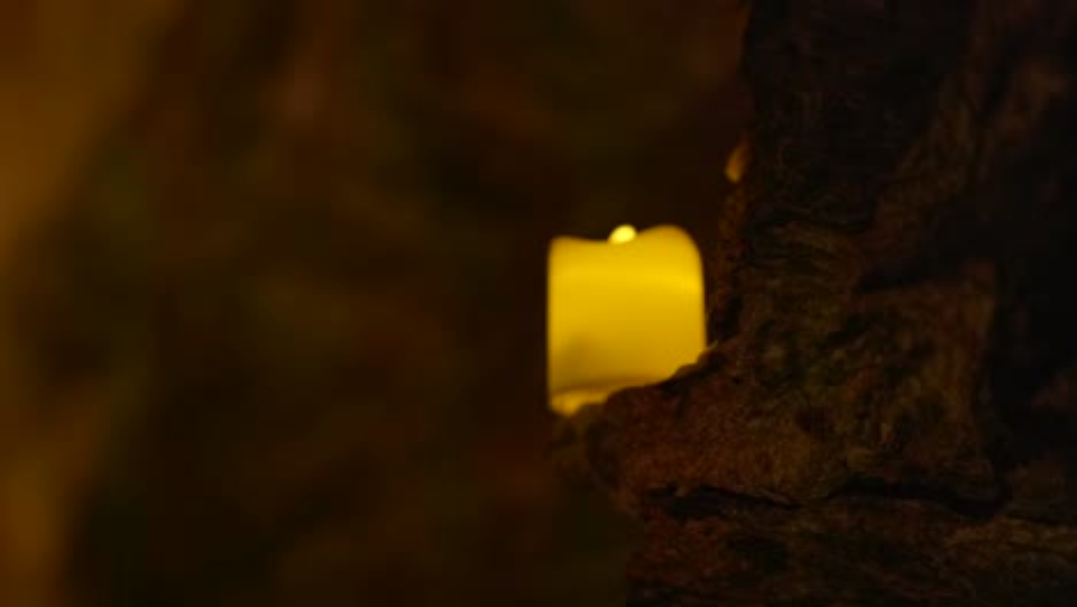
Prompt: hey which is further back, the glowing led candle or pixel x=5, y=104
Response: Looking at the glowing led candle and pixel x=5, y=104, the one further back is the glowing led candle.

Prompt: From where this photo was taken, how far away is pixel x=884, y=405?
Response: Pixel x=884, y=405 has a depth from the camera of 46.6 centimeters.

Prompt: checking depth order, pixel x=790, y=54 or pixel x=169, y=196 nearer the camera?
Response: Comparing how far pixel x=790, y=54 and pixel x=169, y=196 are from the camera, the nearer is pixel x=169, y=196.

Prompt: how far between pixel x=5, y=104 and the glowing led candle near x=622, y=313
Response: distance from pixel x=5, y=104 to the glowing led candle near x=622, y=313 is roughly 18.2 centimeters

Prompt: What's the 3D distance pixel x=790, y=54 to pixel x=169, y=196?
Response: As the crow flies, pixel x=790, y=54 to pixel x=169, y=196 is 20.2 centimeters.

